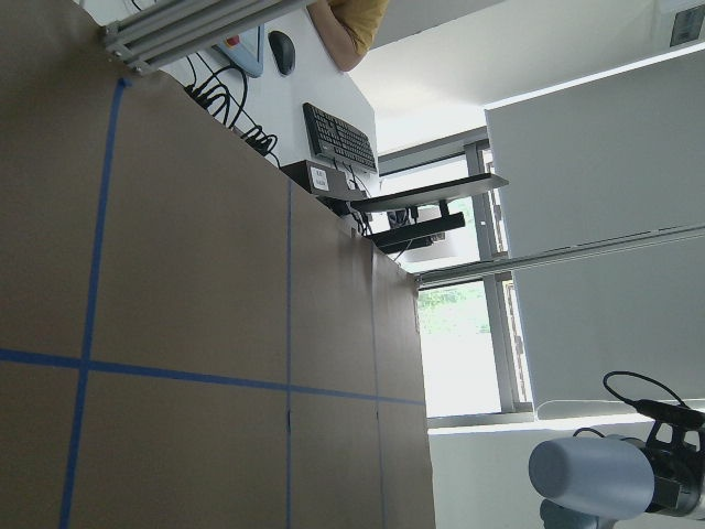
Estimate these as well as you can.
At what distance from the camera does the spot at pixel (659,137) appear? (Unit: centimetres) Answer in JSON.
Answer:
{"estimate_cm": 243.7}
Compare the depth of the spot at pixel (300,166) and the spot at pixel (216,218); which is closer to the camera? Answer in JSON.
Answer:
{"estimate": "spot at pixel (216,218)"}
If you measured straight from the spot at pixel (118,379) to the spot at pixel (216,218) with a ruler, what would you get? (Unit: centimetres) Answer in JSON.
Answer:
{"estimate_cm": 28.3}
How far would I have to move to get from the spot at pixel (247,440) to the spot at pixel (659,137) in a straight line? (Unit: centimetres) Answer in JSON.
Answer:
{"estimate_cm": 250.9}
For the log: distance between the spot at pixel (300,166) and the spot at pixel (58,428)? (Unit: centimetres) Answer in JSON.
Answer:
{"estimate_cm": 79.0}
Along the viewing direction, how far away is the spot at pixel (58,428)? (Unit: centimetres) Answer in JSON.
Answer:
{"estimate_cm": 47.2}
